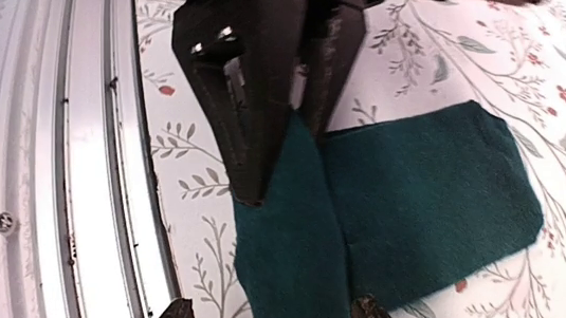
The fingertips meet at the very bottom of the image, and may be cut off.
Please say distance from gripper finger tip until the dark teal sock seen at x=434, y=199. 3.8 inches.
